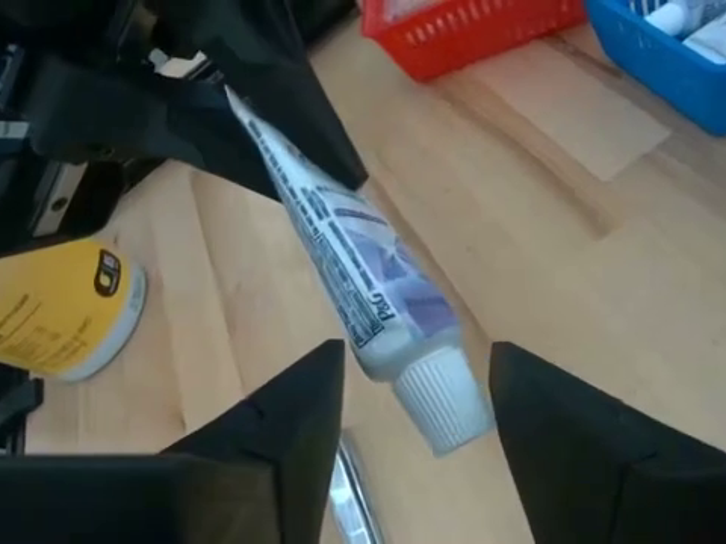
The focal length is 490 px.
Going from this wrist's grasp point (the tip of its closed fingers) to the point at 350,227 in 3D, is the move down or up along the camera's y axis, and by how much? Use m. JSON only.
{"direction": "up", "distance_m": 0.030}

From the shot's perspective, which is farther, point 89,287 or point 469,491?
point 89,287

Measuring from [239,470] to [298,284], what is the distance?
10.39 inches

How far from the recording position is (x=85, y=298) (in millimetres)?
346

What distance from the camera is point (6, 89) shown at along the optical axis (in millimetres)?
134

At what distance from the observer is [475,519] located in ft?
0.657

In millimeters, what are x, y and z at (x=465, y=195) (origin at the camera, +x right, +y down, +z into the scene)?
(59, -44, 281)

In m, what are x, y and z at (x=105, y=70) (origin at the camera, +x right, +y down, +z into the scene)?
(-0.068, -0.054, 0.131)

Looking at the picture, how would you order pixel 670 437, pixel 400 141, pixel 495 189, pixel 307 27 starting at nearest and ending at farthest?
pixel 670 437
pixel 495 189
pixel 400 141
pixel 307 27

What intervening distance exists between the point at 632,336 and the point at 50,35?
229 millimetres

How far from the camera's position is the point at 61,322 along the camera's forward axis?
0.337 m

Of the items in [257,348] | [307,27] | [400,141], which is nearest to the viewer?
[257,348]

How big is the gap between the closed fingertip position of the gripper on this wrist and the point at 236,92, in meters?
0.083

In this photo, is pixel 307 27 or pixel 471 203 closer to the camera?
pixel 471 203

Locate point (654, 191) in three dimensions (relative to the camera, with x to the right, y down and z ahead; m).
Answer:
(0.139, -0.039, 0.227)

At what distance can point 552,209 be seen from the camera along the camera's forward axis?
0.249 m

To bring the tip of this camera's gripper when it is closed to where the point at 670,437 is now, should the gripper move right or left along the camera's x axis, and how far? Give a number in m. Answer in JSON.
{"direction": "right", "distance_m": 0.026}

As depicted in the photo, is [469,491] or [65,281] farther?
[65,281]

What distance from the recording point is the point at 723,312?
0.624ft

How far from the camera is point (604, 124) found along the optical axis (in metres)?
0.258

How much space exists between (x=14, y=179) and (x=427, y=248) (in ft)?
0.623

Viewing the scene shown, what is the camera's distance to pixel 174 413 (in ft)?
1.032

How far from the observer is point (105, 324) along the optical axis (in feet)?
1.175

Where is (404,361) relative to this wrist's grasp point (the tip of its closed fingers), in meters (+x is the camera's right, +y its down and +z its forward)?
(-0.006, -0.001, -0.010)

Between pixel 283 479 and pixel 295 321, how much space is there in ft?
0.785

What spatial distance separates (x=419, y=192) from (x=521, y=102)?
82mm
